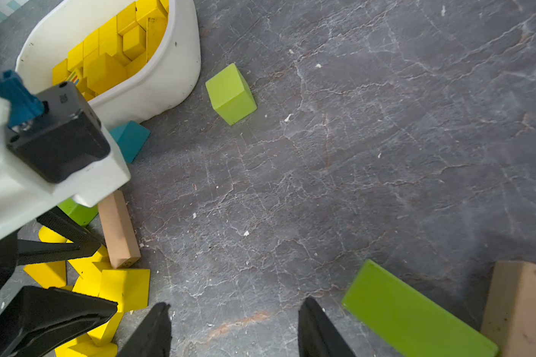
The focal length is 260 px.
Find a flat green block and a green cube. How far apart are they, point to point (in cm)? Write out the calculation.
Flat green block: pixel (419, 329), depth ≈ 12.4 cm
Green cube: pixel (230, 93), depth ≈ 20.8 cm
Gap in the image plane ≈ 16.1 cm
Depth gap = 20.8 - 12.4 = 8.4 cm
Straight-line distance = √(gap in the image plane² + depth gap²) = √(16.1² + 8.4²) = 18.2 cm
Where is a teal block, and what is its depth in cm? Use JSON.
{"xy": [130, 140], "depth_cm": 26.7}
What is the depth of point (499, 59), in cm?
16.1
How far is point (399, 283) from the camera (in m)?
0.131
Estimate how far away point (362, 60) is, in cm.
19.9
